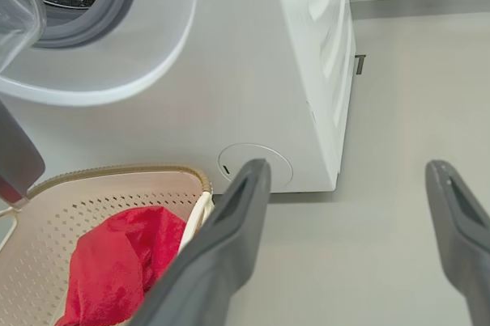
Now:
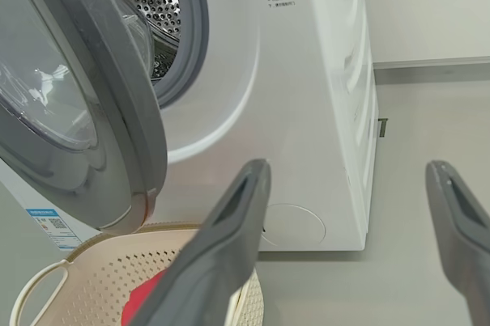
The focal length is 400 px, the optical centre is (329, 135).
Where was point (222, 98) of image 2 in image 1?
[165, 25]
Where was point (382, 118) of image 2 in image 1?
[360, 54]
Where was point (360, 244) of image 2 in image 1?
[330, 185]
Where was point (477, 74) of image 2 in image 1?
[462, 7]
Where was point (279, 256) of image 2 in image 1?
hidden
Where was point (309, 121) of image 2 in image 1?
[265, 50]
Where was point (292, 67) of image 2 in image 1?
out of view
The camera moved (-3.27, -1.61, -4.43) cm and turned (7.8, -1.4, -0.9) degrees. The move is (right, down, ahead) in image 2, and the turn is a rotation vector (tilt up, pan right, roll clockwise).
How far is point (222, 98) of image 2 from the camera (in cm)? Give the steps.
Same point in image 1: (165, 25)
Lens distortion: small
With the camera's turn undone = (165, 25) rotated by (-7.8, 1.4, 0.9) degrees = (182, 80)
Shift in x = 182 - 222 = -40 px
Pixels from centre = 182 - 329 = -147 px
Depth = (focal length * move right - pixels from centre * move ahead) / shift = (400 * (-3.27) - (-147) * (-4.43)) / (-40) = (-1308 - 651.21) / (-40) = -1959.21 / (-40) = 49.0 cm
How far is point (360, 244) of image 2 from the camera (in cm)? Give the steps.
Same point in image 1: (330, 185)
Lens distortion: small
With the camera's turn undone = (330, 185) rotated by (-7.8, 1.4, 0.9) degrees = (339, 242)
Shift in x = 339 - 360 = -21 px
Pixels from centre = 339 - 329 = 10 px
Depth = (focal length * move right - pixels from centre * move ahead) / shift = (400 * (-3.27) - 10 * (-4.43)) / (-21) = (-1308 - (-44.3)) / (-21) = -1263.7 / (-21) = 60.2 cm
